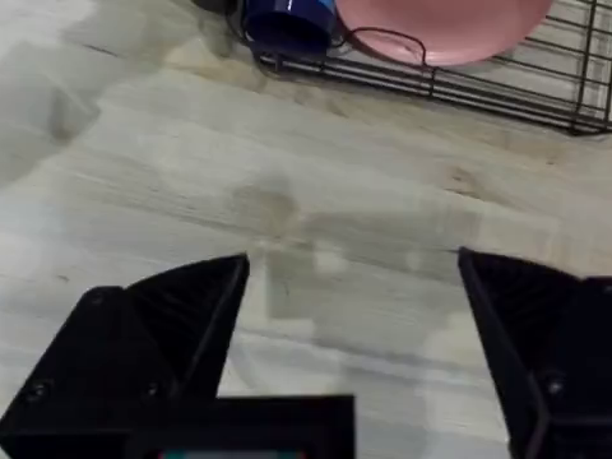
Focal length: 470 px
- measured depth of the rack located at [597, 89]: 18.2 inches
- pixel [356, 189] camera range: 17.8 inches
- range to pixel [272, 156]: 17.8 inches
- measured depth of pixel [385, 318]: 17.8 inches
